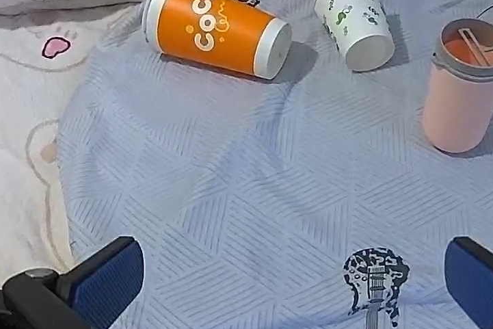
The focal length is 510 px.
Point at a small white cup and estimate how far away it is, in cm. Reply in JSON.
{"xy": [353, 22], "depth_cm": 46.9}
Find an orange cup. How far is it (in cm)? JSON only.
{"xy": [217, 35], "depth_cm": 46.3}
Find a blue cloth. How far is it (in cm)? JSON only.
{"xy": [282, 195], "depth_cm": 41.3}
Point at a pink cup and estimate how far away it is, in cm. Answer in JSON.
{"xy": [464, 94], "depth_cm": 36.6}
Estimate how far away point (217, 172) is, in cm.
42.5
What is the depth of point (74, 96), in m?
0.49
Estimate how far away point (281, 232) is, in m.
0.39
